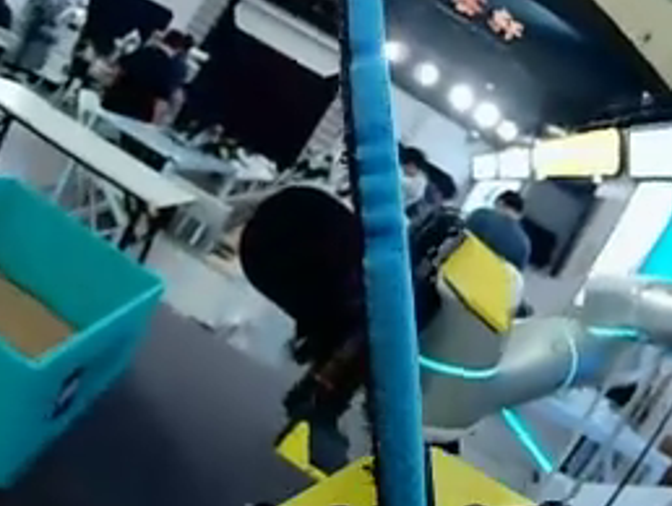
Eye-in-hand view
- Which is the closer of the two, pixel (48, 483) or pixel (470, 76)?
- pixel (48, 483)
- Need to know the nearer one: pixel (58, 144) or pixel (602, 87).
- pixel (58, 144)
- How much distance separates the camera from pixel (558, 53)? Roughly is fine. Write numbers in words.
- five hundred eighty-nine centimetres
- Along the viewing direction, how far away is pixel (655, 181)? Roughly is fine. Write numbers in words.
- four hundred sixty-five centimetres
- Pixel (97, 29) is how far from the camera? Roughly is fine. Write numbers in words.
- five hundred sixty-seven centimetres
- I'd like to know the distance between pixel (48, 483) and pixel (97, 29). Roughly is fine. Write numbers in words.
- six hundred forty-five centimetres
